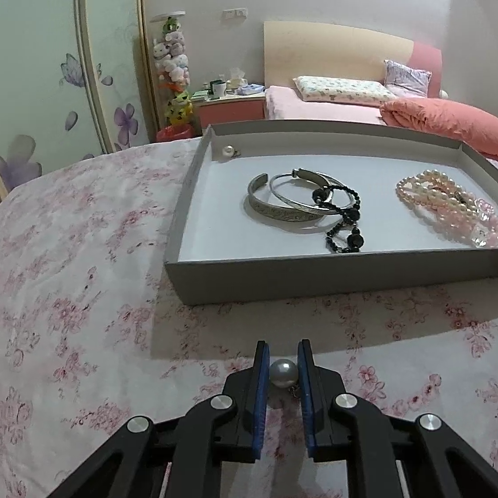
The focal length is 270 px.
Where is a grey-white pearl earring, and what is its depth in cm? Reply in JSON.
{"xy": [282, 372], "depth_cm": 11.5}
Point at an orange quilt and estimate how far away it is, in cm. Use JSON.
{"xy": [452, 121], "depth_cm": 87.8}
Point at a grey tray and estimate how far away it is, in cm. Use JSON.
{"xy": [350, 276], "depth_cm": 13.9}
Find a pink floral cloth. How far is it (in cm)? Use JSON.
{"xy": [63, 303], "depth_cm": 14.4}
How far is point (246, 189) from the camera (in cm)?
22.2
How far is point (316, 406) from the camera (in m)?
0.078
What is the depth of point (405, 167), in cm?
26.5
